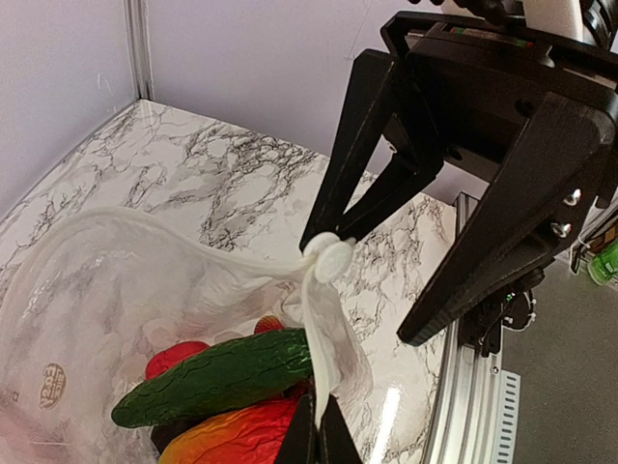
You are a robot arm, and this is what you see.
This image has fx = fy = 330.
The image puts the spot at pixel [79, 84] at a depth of 0.46 metres.
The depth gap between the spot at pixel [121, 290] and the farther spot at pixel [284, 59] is 0.15 metres.
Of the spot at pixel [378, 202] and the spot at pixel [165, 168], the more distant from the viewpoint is the spot at pixel [165, 168].
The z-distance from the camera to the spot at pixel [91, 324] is 0.32 metres.
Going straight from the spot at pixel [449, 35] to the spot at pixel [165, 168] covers 0.50 metres.
